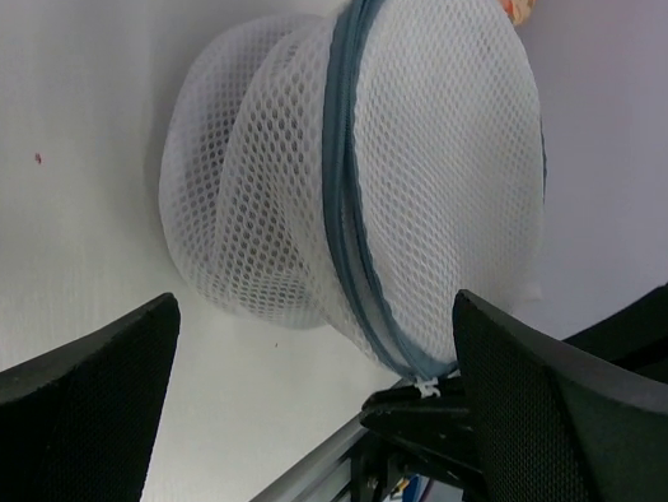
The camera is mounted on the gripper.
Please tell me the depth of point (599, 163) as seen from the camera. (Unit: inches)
24.6 inches.

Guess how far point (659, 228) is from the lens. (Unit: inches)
23.7 inches.

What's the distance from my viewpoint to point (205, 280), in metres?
0.208 metres.

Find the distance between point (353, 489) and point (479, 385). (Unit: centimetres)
32.9 centimetres.

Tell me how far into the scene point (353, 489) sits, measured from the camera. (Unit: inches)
16.2 inches.

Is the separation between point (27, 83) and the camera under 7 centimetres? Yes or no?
No.

